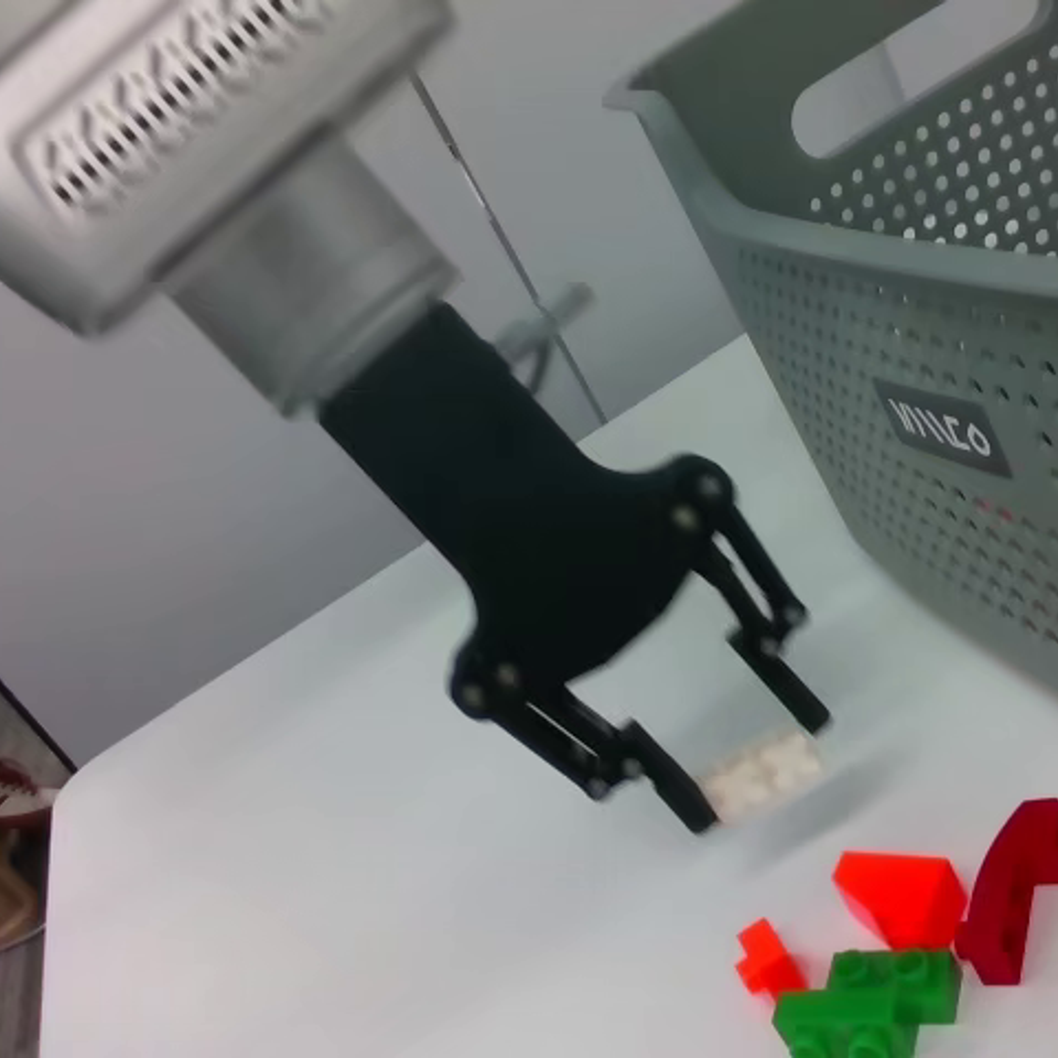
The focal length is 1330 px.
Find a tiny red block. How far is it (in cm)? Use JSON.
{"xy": [765, 968], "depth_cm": 35.4}
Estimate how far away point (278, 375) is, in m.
0.311
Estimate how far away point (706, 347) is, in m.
0.842
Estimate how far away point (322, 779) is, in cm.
57.6
